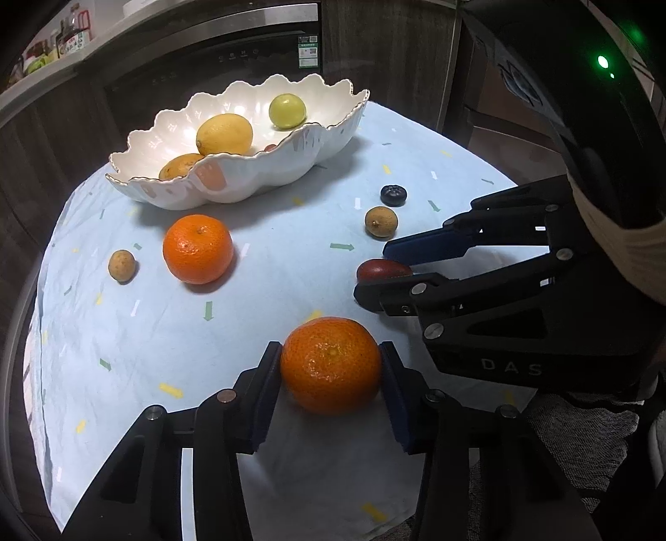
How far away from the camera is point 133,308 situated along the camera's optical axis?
0.15 m

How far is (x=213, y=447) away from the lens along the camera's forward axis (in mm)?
52

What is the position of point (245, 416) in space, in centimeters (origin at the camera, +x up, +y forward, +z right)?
(-4.1, 6.9, -2.6)

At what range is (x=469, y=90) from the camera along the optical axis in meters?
0.41

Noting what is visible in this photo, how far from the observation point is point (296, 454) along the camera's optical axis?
100 millimetres

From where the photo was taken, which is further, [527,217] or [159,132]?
[159,132]

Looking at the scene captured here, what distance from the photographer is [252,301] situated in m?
0.15

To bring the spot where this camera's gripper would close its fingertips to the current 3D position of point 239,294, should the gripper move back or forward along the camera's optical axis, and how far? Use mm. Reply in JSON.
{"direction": "forward", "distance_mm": 22}

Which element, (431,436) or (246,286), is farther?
(246,286)

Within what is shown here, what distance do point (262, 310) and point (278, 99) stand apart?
0.867 ft

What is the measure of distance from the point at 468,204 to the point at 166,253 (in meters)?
0.24

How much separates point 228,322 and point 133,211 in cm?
19.9

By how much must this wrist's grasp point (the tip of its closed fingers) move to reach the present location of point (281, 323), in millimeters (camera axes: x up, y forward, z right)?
(12, 11, -27)

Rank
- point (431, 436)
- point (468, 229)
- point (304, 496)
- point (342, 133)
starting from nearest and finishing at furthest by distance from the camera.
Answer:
point (431, 436) → point (304, 496) → point (468, 229) → point (342, 133)

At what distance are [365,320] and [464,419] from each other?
8.6 cm

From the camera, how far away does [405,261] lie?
0.15 meters

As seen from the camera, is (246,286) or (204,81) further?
(204,81)

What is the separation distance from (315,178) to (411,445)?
0.22 m

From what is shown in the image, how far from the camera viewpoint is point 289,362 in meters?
0.10

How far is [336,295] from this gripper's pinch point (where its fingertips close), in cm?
3.5

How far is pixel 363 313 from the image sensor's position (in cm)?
14.4

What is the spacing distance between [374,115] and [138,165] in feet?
1.05

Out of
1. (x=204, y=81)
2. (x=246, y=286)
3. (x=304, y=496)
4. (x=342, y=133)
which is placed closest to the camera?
(x=304, y=496)

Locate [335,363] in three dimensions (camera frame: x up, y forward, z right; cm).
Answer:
(-3.0, 9.4, 0.2)

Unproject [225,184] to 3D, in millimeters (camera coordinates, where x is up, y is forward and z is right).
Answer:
(66, 152, -69)

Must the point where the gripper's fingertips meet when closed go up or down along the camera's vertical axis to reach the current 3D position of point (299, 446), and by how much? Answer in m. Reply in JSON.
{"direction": "down", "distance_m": 0.042}

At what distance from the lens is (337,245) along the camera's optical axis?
17.4cm
